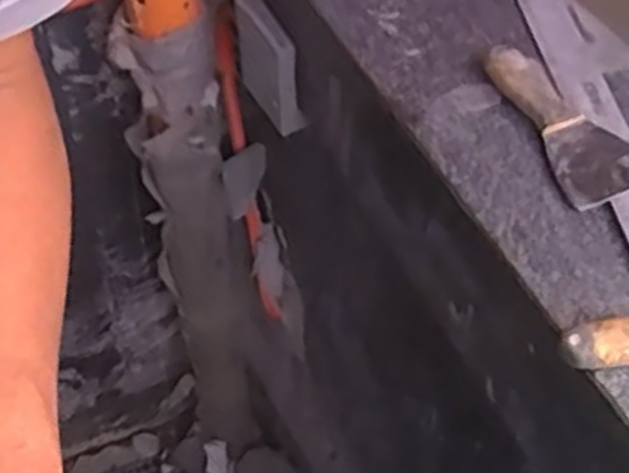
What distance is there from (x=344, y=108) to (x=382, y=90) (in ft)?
0.30

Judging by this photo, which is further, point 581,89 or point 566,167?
point 581,89

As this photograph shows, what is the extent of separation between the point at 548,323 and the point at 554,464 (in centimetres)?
13.2

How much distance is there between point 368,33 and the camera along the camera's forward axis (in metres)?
0.82

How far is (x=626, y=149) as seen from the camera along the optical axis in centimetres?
69.8

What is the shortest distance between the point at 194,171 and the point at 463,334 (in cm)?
56.4

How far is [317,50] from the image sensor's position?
2.895ft

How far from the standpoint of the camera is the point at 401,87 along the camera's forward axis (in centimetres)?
77.3

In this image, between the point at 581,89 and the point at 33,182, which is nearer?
the point at 33,182

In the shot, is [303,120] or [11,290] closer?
[11,290]

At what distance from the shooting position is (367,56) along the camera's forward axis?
80.2cm

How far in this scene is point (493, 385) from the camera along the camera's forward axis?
2.317 ft

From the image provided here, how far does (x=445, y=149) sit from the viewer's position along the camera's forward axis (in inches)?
28.17

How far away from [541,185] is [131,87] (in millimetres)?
568

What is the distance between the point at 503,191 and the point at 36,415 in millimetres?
462

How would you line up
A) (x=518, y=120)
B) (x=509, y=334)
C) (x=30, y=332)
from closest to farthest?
(x=30, y=332)
(x=509, y=334)
(x=518, y=120)

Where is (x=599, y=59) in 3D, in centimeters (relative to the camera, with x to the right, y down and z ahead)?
(24.5, -15.0, 79.0)

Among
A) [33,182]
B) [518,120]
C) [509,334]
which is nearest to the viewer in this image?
[33,182]

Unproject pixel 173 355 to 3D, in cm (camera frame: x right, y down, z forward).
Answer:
(-27.1, 22.7, 161.1)

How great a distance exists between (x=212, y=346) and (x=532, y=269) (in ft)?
3.56

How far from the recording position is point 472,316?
708 mm

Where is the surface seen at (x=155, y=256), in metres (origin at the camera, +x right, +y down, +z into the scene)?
(-0.256, 0.031, 1.365)

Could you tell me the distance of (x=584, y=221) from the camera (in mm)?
661
